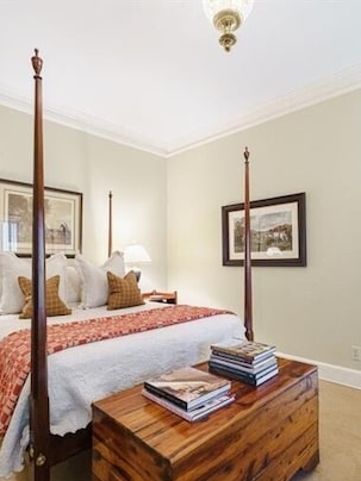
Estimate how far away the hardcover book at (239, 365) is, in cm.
167.0
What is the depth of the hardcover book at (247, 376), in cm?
164.5
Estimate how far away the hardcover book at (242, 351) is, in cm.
169.9
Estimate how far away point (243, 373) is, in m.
1.67
